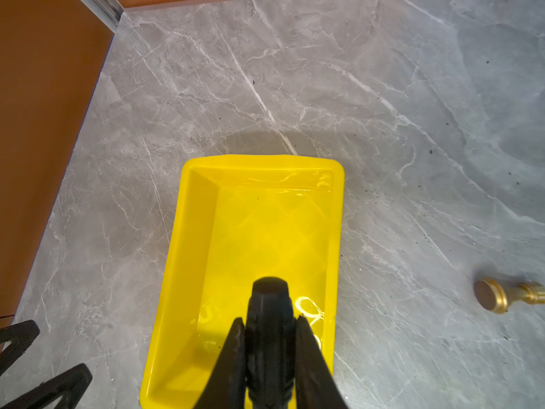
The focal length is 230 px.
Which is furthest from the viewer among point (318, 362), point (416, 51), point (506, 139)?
point (416, 51)

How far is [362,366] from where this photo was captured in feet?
0.80

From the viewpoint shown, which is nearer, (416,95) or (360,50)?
(416,95)

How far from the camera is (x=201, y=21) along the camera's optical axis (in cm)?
40.6

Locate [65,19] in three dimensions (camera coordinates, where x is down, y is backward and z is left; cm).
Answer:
(-34.8, -44.9, 41.6)

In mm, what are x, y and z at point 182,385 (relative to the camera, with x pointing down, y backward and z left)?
(178, -246, 94)

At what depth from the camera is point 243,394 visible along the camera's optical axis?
0.06 meters

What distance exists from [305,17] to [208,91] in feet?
0.60

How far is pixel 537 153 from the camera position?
0.24 metres

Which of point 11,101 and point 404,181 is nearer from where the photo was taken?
point 404,181

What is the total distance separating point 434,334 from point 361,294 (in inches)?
2.90

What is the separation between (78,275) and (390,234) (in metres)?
0.47

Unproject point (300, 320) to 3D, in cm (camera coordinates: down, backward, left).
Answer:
(3.9, -8.5, -1.0)

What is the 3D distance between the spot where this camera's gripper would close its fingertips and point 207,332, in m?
0.24

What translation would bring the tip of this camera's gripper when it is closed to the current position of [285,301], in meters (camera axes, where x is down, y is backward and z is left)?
(-0.015, 0.011, -0.006)

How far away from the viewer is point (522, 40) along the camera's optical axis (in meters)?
0.26

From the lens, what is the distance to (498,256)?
0.753 feet

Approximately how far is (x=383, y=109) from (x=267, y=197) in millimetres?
181

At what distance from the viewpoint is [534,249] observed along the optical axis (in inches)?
8.77

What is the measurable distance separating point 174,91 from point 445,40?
1.320 feet

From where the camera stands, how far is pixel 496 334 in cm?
22.0

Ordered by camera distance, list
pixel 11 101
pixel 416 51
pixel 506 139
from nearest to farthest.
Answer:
1. pixel 506 139
2. pixel 416 51
3. pixel 11 101

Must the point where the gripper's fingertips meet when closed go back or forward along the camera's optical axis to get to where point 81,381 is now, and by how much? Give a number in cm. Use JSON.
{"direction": "forward", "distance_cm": 5.6}

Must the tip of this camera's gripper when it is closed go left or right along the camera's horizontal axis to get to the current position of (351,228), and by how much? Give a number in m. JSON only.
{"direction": "right", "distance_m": 0.094}

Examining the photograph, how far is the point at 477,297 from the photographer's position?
22.4cm

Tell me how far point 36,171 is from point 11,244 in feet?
0.44

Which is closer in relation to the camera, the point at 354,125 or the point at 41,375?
the point at 354,125
